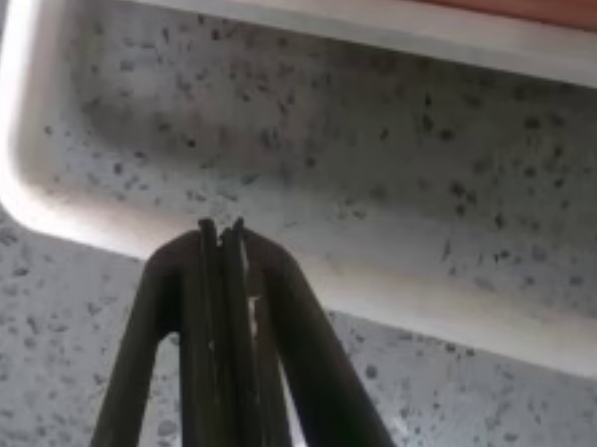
Question: Need the closer of the surface at (210, 365) and the surface at (518, 191) to the camera.
Answer: The surface at (210, 365).

Question: Estimate depth: the surface at (87, 397).
Answer: About 21.6 cm.

Question: Range to the surface at (550, 36)?
Answer: About 14.1 cm.

Question: Quick one: depth of the surface at (164, 164)?
Answer: About 20.9 cm.

